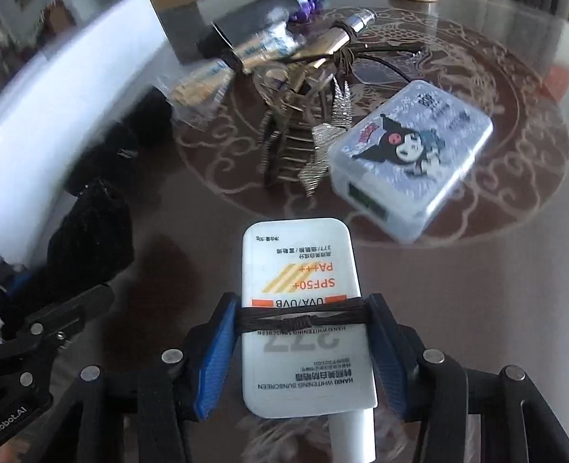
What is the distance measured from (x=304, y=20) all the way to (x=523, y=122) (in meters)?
0.242

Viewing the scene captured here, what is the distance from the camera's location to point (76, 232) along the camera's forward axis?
113 millimetres

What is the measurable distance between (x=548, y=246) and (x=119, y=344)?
238mm

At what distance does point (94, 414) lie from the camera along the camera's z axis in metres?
0.050

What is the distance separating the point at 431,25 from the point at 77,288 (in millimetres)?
369

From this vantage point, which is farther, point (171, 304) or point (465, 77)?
point (465, 77)

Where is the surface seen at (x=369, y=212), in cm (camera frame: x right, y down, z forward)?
(3.9, -0.9, 13.1)

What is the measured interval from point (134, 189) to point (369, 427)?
0.196 m

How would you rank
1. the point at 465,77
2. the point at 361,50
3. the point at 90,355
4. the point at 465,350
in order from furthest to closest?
the point at 361,50 > the point at 465,77 > the point at 90,355 > the point at 465,350

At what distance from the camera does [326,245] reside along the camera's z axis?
10.8 cm

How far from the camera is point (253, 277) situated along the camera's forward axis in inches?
4.12

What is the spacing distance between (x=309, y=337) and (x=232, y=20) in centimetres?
25.9

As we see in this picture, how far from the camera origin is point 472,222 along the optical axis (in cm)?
12.3

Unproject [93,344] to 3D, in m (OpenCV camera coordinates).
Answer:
(-0.114, 0.067, 0.136)

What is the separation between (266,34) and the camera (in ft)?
0.692

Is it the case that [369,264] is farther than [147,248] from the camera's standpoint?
No

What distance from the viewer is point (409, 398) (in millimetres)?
60

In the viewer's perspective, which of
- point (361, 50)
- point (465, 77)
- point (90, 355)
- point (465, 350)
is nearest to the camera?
point (465, 350)

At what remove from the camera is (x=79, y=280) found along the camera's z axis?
0.371ft

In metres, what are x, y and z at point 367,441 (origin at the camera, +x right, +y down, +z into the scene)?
(0.030, 0.081, 0.086)

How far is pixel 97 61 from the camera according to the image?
0.253 metres

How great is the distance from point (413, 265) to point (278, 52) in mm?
205

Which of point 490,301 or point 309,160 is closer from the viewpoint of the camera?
point 490,301
